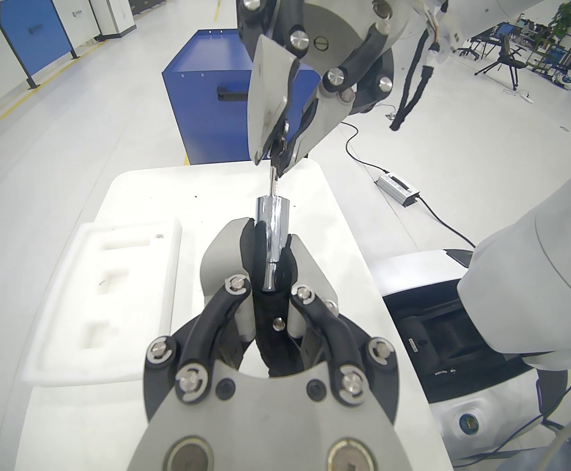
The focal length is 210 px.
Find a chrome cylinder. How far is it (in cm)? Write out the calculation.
Pixel: (272, 210)
Edge pixels: (269, 291), (273, 195)
Size in the image = sqrt((273 - 269)^2 + (291 - 195)^2) = 96 px
Actual size ≈ 5.0 cm
Distance = focal length * actual size / size in the image = 210 * 5.0 / 96 = 10.9 cm
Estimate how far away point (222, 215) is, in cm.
51.2
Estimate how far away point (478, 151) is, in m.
1.883
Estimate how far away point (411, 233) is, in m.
1.277
